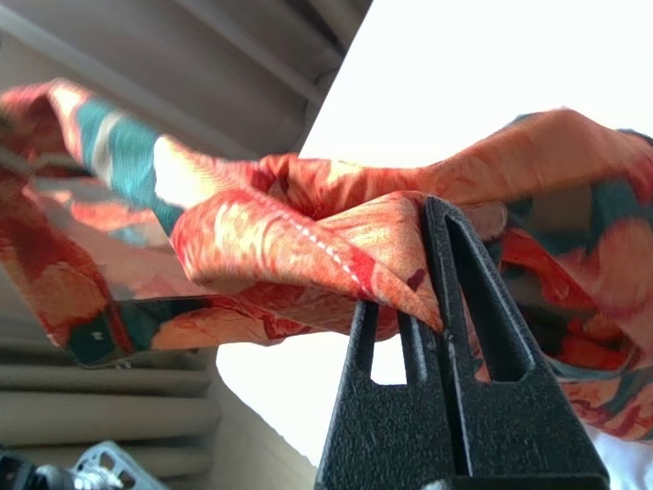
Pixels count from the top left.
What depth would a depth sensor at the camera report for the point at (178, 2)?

1.68 m

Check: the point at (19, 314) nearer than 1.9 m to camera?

yes

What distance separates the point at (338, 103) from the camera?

1.01 m

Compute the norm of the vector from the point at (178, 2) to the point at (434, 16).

1.03 m

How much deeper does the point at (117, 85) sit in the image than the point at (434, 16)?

0.68 m

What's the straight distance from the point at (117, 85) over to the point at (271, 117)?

0.56 m

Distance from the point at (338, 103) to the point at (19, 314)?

1.00 m

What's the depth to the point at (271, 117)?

2.00 m

